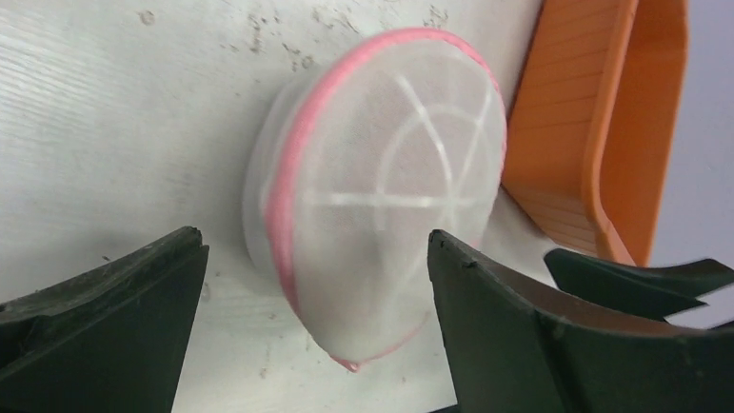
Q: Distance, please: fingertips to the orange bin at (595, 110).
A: It's 324 mm.
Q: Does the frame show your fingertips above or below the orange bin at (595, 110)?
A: In the frame, the fingertips are below the orange bin at (595, 110).
